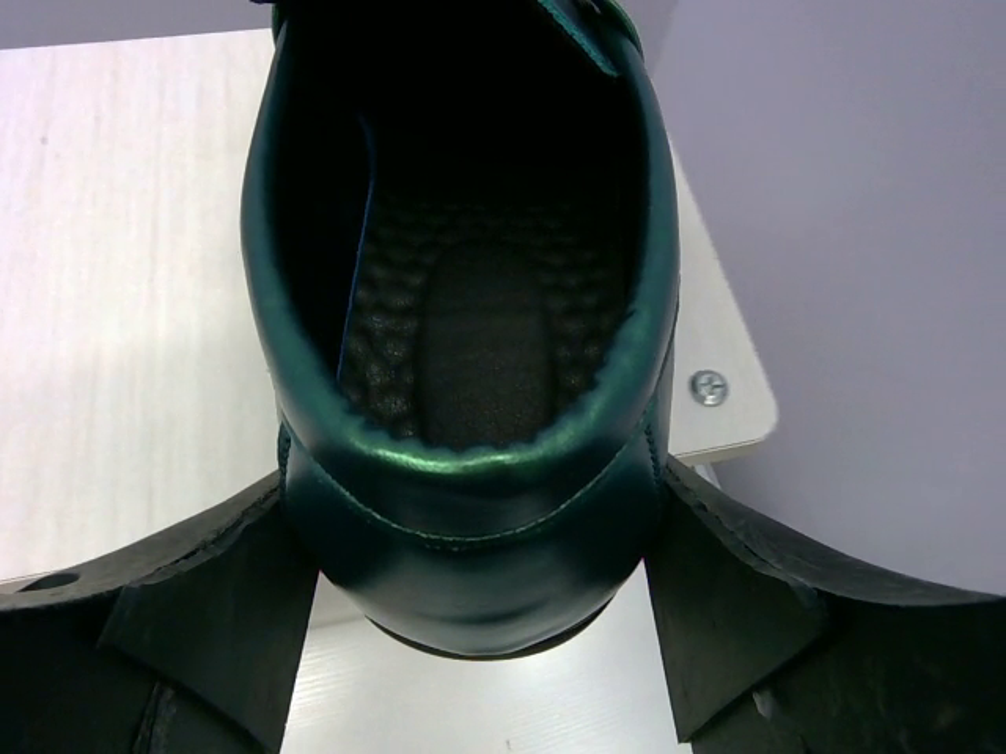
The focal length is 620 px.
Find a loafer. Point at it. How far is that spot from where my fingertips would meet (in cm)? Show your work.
Where the fingertips would meet: pixel (484, 462), depth ≈ 14.9 cm
Loafer: pixel (459, 215), depth ≈ 16.8 cm
Forward = object depth - fingertip depth = 16.8 - 14.9 = 1.9 cm
Right of the fingertips ≈ -0.7 cm
Down from the fingertips ≈ -6.4 cm
Distance = √(forward² + right² + down²) = √(1.9² + (-0.7)² + (-6.4)²) = 6.7 cm
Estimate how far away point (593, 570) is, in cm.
10.5
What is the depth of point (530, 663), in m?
0.470
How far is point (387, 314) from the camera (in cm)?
15.7
